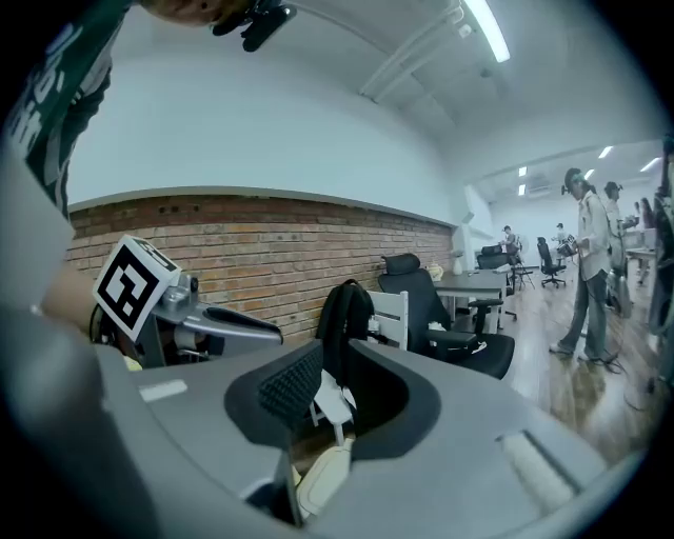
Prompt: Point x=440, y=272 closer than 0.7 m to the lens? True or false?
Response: False

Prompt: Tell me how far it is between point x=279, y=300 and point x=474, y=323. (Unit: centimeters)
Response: Around 238.8 cm.

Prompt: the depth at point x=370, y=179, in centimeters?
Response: Roughly 109.0 cm.

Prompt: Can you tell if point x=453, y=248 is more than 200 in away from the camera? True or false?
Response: False

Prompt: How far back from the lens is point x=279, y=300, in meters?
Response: Looks like 0.826 m.

